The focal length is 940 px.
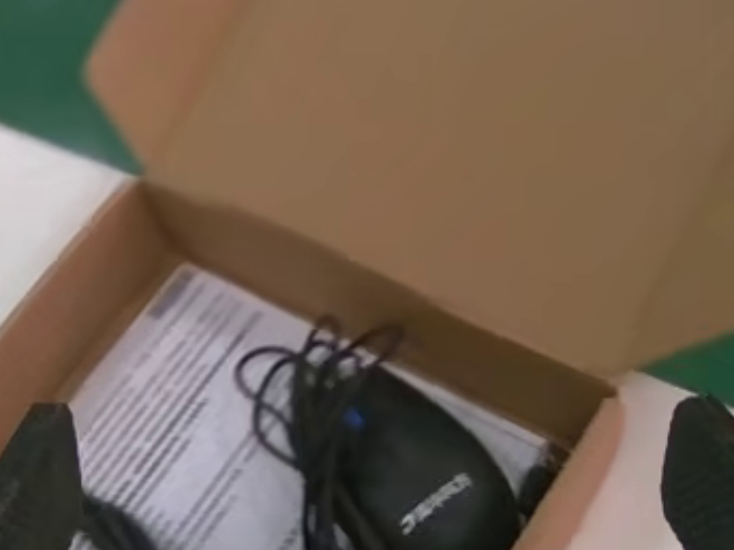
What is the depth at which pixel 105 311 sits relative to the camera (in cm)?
40.3

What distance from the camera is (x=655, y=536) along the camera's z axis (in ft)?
1.03

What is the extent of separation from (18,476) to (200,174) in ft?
0.90

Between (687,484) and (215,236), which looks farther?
(215,236)

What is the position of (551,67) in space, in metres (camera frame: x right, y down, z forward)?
(0.067, -0.075, 0.357)

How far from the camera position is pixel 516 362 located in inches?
12.89

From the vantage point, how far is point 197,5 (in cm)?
44.6

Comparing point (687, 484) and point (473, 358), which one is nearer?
point (687, 484)

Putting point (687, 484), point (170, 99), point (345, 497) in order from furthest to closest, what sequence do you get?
point (170, 99), point (345, 497), point (687, 484)

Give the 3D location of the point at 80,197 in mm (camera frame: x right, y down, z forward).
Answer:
(-142, -38, 461)

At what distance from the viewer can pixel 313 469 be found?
0.32m

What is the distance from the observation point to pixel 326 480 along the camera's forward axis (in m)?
0.31

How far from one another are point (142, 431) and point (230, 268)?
79 millimetres

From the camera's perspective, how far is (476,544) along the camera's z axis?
29.9cm

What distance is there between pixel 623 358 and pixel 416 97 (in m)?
0.13

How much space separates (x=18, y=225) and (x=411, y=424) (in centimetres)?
24.7

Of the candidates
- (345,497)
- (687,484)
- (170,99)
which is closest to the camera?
(687,484)

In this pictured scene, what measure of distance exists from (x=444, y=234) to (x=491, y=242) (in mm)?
18

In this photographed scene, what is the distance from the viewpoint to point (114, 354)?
402 millimetres

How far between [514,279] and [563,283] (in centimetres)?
1.7

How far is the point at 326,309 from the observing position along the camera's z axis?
0.38 meters

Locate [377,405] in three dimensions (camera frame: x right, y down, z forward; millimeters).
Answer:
(3, 47, 334)
